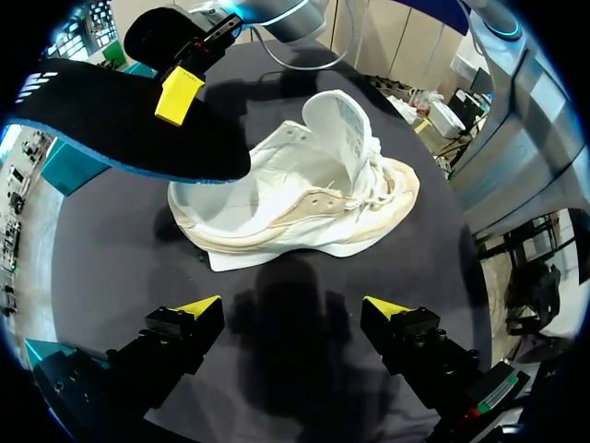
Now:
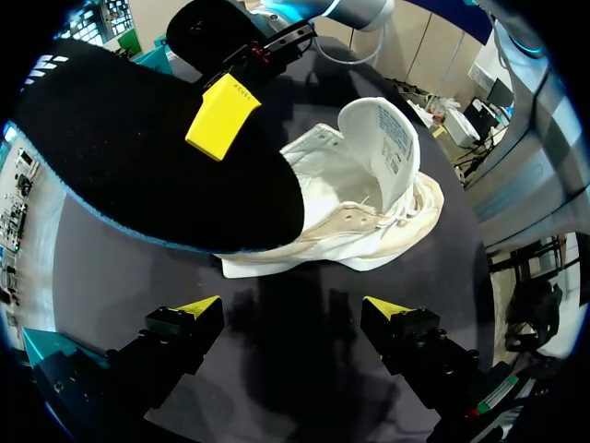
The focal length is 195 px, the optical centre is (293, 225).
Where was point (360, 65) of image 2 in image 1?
[339, 65]
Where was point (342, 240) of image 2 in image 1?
[313, 224]
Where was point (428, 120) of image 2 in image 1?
[411, 114]
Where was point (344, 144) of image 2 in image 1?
[312, 137]
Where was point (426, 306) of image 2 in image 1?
[412, 290]
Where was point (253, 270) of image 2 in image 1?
[238, 262]
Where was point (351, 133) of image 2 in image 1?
[316, 126]
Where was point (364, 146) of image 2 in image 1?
[329, 137]
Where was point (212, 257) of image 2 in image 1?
[199, 252]
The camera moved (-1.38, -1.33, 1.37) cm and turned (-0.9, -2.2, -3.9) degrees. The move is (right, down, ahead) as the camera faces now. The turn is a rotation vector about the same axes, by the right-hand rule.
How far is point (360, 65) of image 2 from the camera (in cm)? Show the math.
Same point in image 1: (339, 65)
Lens distortion: too large to triangulate
Depth by eye ≈ 42.9 cm
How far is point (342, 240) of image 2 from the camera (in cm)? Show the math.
Same point in image 1: (313, 224)
Lens distortion: small
With the camera's turn undone = (313, 224) rotated by (0.9, 2.2, 3.9) degrees = (321, 223)
Parallax in x = 321 - 342 = -21 px
Pixels from centre = 321 - 293 = 28 px
Depth = (focal length * move right - pixels from centre * move ahead) / parallax = (195 * (-1.38) - 28 * 1.37) / (-21) = (-269.1 - 38.36) / (-21) = -307.46 / (-21) = 14.6 cm
